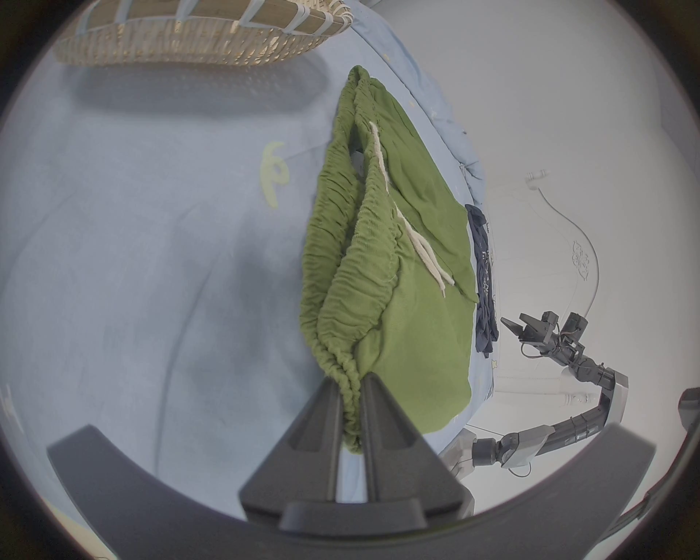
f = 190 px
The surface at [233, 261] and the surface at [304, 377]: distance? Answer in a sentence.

The distance of the surface at [233, 261] from the surface at [304, 377] is about 8.0 cm.

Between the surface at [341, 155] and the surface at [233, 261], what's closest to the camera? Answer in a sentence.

For the surface at [341, 155] versus the surface at [233, 261], closer to the camera is the surface at [233, 261].

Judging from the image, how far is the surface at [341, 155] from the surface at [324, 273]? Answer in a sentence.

distance from the surface at [341, 155] to the surface at [324, 273] is roughly 10.1 cm

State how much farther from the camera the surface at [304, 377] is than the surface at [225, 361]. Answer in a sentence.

Taking the surface at [225, 361] as the reference, the surface at [304, 377] is farther away by 3.0 cm.

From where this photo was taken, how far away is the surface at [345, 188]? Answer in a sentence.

The estimated depth of the surface at [345, 188] from the camera is 12.6 cm.

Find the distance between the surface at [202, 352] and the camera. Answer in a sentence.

The surface at [202, 352] sits 7.1 cm from the camera.

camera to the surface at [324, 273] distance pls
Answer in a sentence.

The estimated depth of the surface at [324, 273] from the camera is 11.0 cm.

